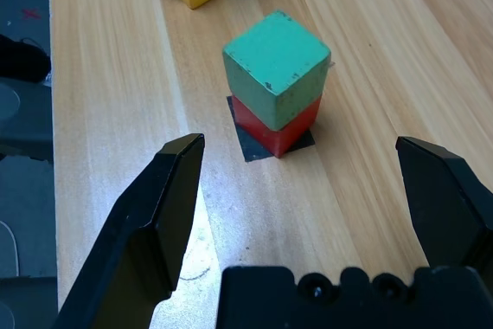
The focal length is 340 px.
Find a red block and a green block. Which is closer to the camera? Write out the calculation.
Red block: pixel (259, 126), depth ≈ 21.0 cm
Green block: pixel (277, 54), depth ≈ 17.4 cm
Comparison: 17.4 < 21.0
Closer: green block
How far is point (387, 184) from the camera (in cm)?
21.6
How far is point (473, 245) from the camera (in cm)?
8.3
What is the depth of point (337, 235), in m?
0.202
